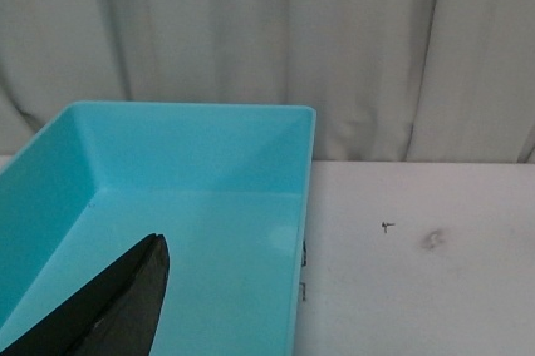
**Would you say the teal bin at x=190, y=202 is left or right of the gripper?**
left

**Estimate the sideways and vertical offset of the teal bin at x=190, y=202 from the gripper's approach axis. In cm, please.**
13.6 to the left, 24.5 down

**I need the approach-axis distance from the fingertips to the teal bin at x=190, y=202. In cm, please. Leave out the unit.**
32.7

